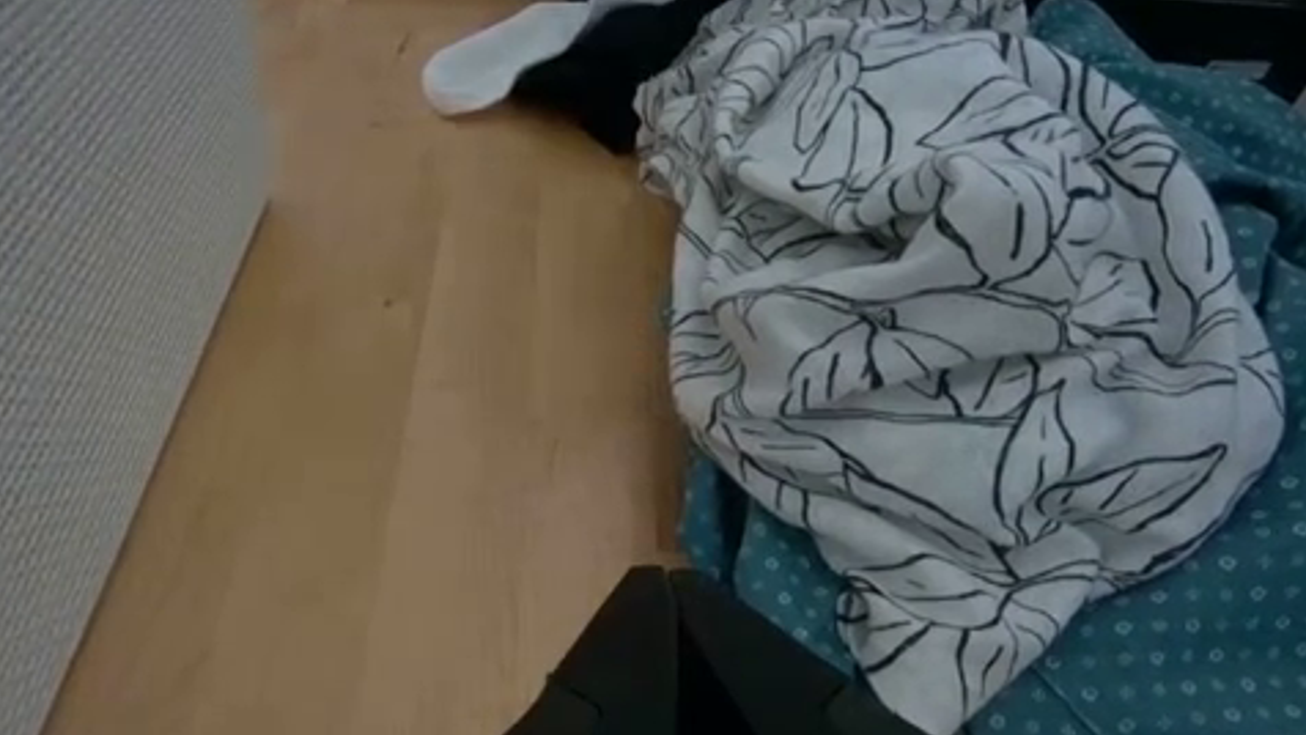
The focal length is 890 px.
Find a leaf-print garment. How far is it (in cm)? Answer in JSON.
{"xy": [980, 382], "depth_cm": 22.4}
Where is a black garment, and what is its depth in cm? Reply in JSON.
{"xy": [577, 83], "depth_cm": 44.7}
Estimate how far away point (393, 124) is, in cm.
40.2
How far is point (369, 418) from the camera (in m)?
0.284
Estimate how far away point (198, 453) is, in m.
0.269
